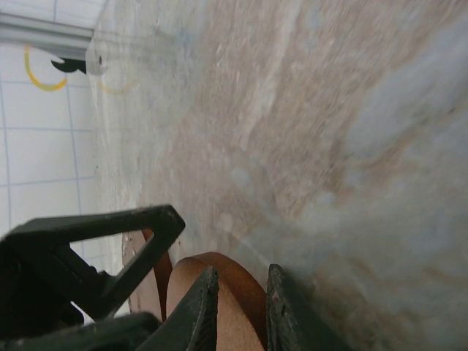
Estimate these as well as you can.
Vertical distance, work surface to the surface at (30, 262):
2.9 in
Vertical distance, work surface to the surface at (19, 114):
3.8 in
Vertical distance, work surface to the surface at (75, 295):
2.2 in
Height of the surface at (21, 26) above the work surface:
3.2 in
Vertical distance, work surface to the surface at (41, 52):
2.3 in
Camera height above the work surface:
2.4 in
